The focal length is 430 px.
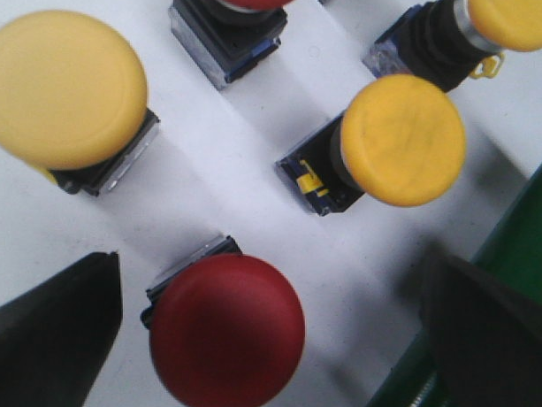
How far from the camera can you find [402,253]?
0.667 feet

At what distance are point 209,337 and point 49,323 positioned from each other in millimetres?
42

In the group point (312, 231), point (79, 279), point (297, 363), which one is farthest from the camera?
point (312, 231)

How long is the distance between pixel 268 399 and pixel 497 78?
196mm

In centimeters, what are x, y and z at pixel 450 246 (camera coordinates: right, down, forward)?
(8.6, 2.0, 20.9)

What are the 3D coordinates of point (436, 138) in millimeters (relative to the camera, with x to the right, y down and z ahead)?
(48, -19, 125)

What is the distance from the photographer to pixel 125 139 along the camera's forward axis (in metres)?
0.106

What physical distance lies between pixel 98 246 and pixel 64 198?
0.023m

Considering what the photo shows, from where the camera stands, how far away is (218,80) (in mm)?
174

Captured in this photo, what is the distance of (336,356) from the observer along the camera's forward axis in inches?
7.62

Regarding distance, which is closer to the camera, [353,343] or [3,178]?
[3,178]

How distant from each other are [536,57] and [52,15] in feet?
0.762

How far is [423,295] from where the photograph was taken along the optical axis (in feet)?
0.346

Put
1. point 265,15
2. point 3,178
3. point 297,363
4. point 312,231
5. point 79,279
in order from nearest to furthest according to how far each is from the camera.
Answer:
point 79,279
point 297,363
point 265,15
point 3,178
point 312,231

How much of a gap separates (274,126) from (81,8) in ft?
0.302

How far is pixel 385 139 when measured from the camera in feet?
0.398

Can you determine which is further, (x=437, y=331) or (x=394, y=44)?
(x=394, y=44)

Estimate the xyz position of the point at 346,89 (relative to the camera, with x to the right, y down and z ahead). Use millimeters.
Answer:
(35, -53, 200)

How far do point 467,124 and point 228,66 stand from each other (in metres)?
0.127

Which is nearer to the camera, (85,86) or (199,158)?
(85,86)

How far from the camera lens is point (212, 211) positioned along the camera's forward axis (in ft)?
0.601

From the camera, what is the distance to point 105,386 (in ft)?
0.561

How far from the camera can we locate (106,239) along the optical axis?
17.3 cm
